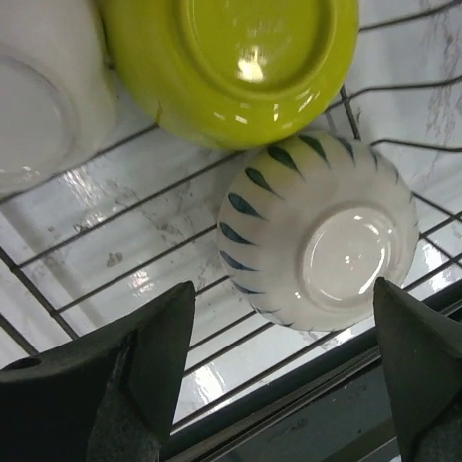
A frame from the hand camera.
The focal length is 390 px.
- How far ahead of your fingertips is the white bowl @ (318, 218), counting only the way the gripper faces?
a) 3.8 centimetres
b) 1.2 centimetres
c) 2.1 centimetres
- a
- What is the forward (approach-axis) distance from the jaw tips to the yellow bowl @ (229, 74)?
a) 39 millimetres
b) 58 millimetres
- b
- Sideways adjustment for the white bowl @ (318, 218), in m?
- right 0.015 metres
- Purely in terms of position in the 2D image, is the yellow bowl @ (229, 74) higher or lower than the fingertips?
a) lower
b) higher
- b
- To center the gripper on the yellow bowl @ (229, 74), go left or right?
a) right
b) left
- b
